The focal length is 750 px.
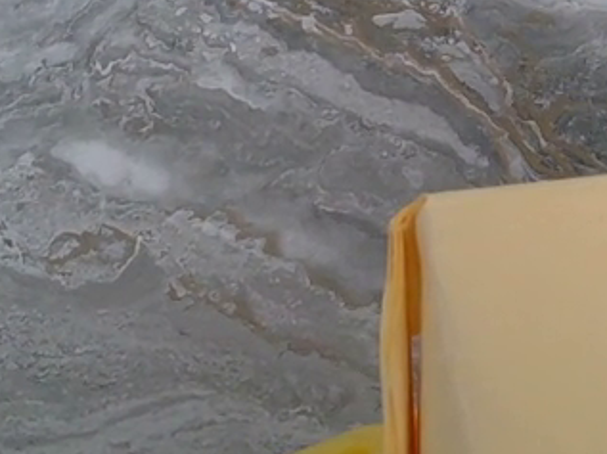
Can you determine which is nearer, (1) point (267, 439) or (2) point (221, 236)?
(1) point (267, 439)

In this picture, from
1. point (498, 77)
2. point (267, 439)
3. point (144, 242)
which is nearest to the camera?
point (267, 439)

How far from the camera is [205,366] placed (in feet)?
0.602

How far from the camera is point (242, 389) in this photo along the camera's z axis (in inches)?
7.10

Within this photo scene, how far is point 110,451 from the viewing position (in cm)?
17.5

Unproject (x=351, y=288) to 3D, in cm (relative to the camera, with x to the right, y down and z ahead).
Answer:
(1.2, 1.5, 19.1)

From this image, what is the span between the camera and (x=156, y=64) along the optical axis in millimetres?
227

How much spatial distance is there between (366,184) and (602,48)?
3.62 inches

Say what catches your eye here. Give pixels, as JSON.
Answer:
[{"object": "doubled side wall", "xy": [403, 376]}]

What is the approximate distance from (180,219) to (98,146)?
1.30 inches

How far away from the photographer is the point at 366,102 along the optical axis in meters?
0.218

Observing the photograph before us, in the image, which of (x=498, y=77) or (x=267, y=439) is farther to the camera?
(x=498, y=77)

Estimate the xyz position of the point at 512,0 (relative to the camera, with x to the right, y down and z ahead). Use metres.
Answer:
(0.068, -0.074, 0.237)

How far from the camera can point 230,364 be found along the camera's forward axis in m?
0.184

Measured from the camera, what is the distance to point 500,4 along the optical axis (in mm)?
236

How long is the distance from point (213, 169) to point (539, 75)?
10.2 cm

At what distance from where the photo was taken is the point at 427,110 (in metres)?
0.217

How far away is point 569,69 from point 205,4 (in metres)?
0.115
